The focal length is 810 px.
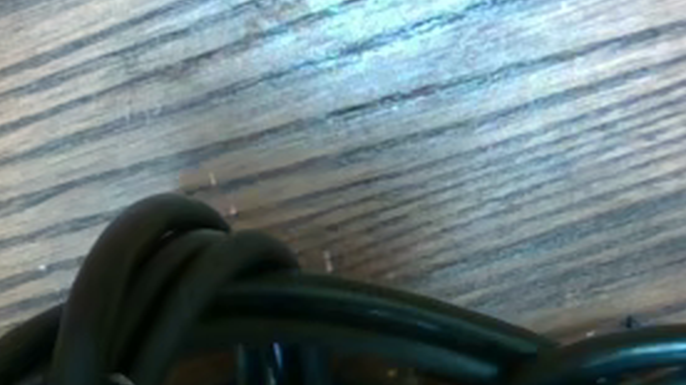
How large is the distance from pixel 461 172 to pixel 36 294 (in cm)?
6.8

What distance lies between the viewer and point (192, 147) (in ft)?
0.405

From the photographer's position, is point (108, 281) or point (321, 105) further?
point (321, 105)

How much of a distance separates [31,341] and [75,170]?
54 millimetres

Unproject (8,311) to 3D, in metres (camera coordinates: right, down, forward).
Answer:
(-0.054, 0.019, 0.123)

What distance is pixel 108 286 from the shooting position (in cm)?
7.4

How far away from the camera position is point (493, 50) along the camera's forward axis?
12.6cm

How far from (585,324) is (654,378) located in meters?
0.030

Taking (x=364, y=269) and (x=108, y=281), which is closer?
(x=108, y=281)

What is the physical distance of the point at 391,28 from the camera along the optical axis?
0.125 metres

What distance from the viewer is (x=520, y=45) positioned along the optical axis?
0.126 meters

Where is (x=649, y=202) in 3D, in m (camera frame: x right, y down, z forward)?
(0.043, 0.002, 0.128)

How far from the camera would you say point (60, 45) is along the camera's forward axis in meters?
0.122

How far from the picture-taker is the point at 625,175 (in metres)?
0.127

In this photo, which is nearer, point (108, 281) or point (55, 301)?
point (108, 281)

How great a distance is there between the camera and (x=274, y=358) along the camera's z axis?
109 mm

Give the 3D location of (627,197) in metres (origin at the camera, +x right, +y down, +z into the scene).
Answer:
(0.040, 0.001, 0.127)

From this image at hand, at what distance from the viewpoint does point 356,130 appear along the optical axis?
0.125 metres

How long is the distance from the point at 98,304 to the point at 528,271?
0.242ft

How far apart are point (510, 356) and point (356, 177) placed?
0.118 ft

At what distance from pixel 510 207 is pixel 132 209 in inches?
2.41
